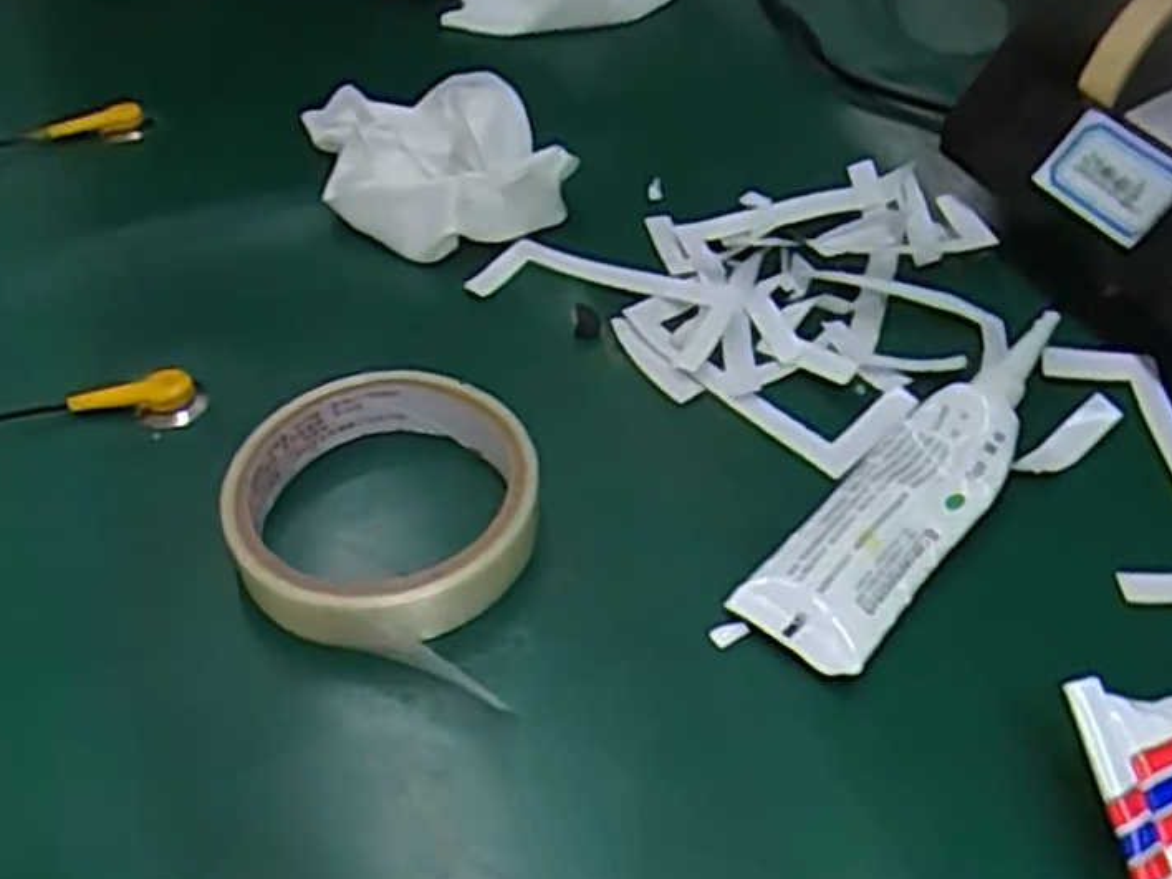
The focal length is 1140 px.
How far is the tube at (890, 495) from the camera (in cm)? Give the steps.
Edge pixels: (1059, 313), (757, 629)
Actual size: about 13.3 cm
Size in pixels = sqrt((1059 - 757)^2 + (629 - 313)^2) = 437 px
Depth = focal length * actual size / size in pixels = 1140 * 13.3 / 437 = 34.7 cm
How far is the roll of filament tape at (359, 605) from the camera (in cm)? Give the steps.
Edge pixels: (439, 373), (441, 679)
Actual size: about 9.2 cm
Size in pixels = sqrt((441 - 439)^2 + (679 - 373)^2) = 306 px
Depth = focal length * actual size / size in pixels = 1140 * 9.2 / 306 = 34.3 cm
